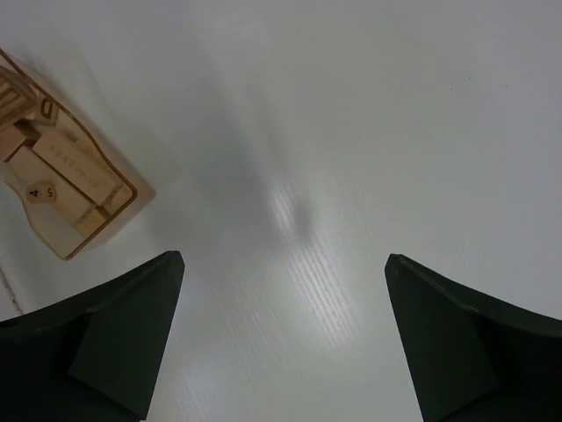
Query: Do you think the blocks at (70,163) or the spot at (350,388) is closer to the camera?
Result: the blocks at (70,163)
Query: What's the depth to the spot at (387,32)?
Result: around 33.9 cm
Query: is the spot at (241,242) further away than 10 cm from cam
Result: yes
Query: Give the depth of the spot at (355,381) relative to the camera.
Result: around 35.1 cm
Query: Would you say the spot at (225,265) sits under 70 cm away from the camera?
Result: yes
Query: Is the spot at (149,83) more than 60 cm from where the picture was taken?
Result: no
Query: How far is the spot at (225,265) to the spot at (355,381)?
Result: around 17.7 cm
